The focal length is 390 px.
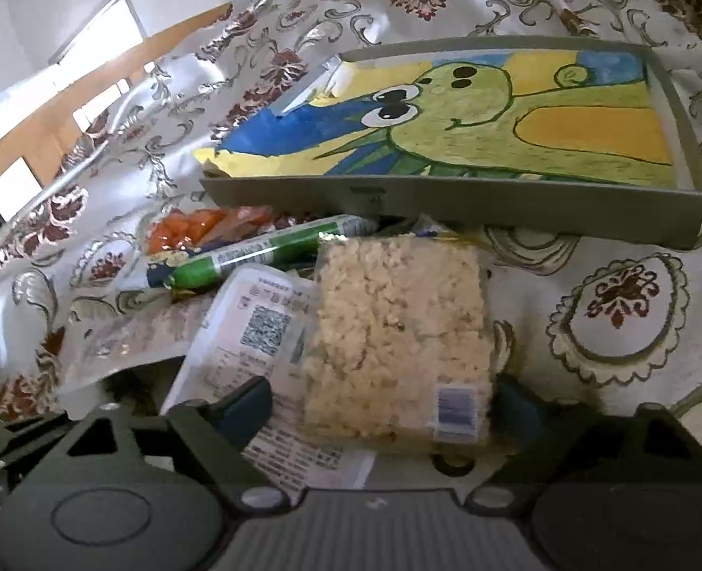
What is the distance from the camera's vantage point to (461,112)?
0.990ft

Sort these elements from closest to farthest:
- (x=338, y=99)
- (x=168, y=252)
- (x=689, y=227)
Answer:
(x=689, y=227), (x=168, y=252), (x=338, y=99)

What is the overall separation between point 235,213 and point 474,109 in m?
0.21

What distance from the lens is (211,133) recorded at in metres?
0.41

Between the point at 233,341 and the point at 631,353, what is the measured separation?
0.17 m

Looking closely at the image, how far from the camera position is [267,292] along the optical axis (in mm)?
188

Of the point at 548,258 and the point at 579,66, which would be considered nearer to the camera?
the point at 548,258

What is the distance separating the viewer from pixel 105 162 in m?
0.43

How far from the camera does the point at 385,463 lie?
0.14 meters

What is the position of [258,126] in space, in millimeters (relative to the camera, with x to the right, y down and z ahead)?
(-91, -152, 352)

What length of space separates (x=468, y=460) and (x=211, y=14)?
1.00 metres

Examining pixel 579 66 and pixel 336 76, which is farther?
pixel 336 76

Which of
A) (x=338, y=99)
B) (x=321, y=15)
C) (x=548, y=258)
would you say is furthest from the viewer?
(x=321, y=15)

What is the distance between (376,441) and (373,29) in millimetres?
494

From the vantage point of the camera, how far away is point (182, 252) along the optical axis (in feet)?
0.85

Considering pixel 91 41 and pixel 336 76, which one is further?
pixel 91 41

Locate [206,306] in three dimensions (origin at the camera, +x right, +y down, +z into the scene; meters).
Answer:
(-0.082, 0.012, 0.213)

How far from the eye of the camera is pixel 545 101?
0.28 metres

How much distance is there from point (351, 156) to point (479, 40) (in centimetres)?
20.3

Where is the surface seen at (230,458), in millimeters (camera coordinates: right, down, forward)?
(-23, 32, 67)

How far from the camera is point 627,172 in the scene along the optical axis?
193mm

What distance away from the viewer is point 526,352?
0.453 ft

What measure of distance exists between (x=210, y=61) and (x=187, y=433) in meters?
0.66
